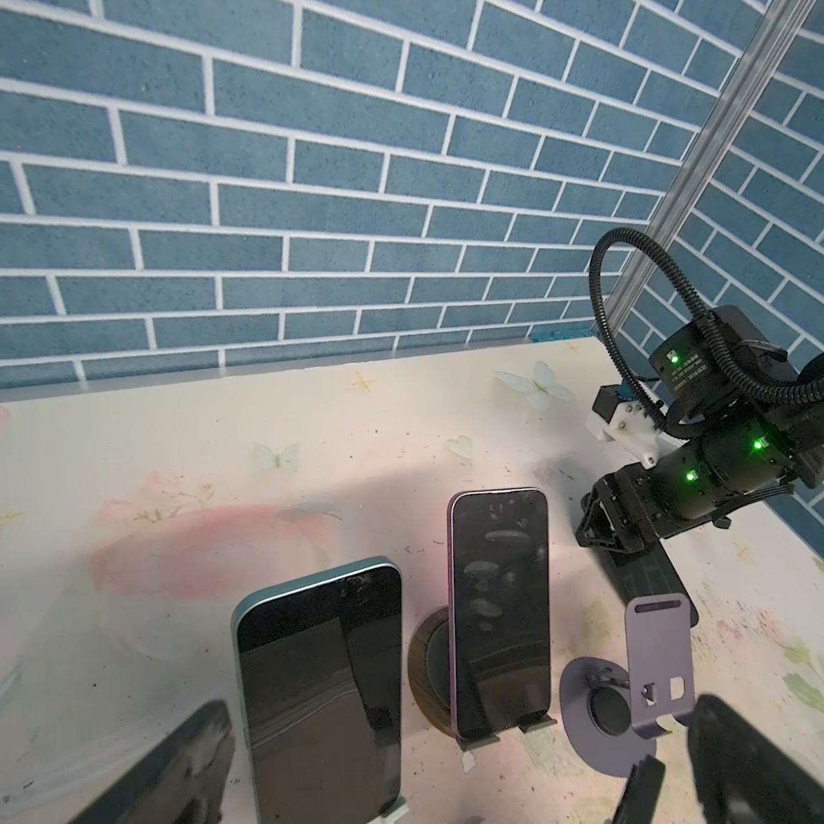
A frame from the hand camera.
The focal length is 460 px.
Tell me how long the black phone at 499,639 is, end to end. Round it. Write numbers in words.
Six inches
How far does the black phone at 499,639 lie from the point of view of this shot? Round it. Write numbers in words.
Twelve inches
